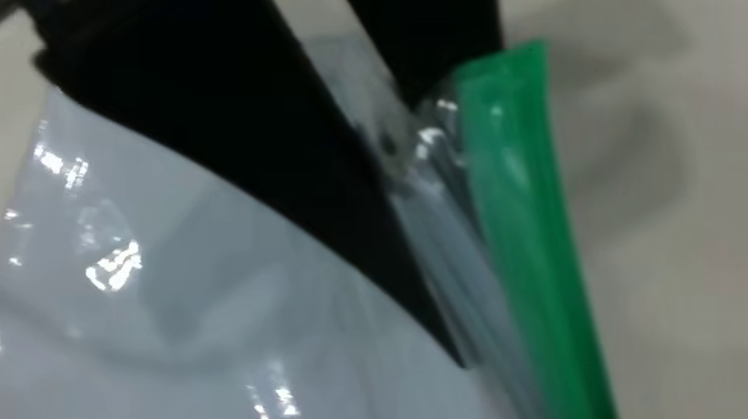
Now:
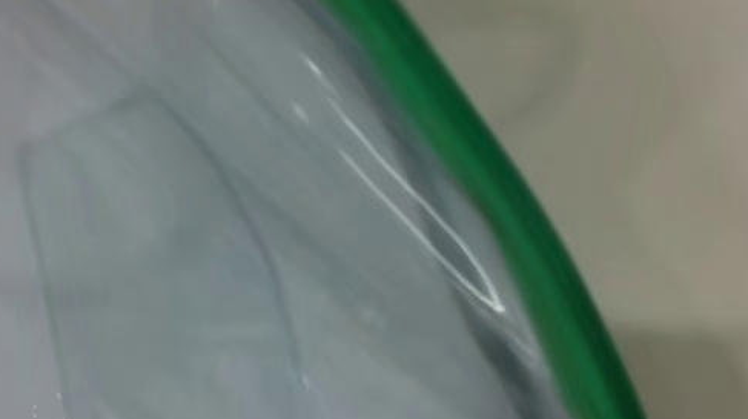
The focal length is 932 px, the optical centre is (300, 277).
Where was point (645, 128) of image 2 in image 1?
out of view
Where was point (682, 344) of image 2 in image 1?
out of view
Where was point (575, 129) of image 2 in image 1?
out of view
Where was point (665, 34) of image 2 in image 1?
out of view
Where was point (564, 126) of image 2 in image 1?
out of view
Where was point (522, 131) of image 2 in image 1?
out of view
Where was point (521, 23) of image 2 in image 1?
out of view
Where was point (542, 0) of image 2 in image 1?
out of view
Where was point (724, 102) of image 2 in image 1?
out of view
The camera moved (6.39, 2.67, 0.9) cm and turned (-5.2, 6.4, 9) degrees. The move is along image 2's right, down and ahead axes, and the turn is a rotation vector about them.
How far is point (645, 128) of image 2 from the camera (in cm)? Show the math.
Same point in image 1: out of view, so can't triangulate
Depth by eye ≈ 20.3 cm
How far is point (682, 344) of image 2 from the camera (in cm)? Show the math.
Same point in image 1: out of view, so can't triangulate
Depth by eye ≈ 19.7 cm
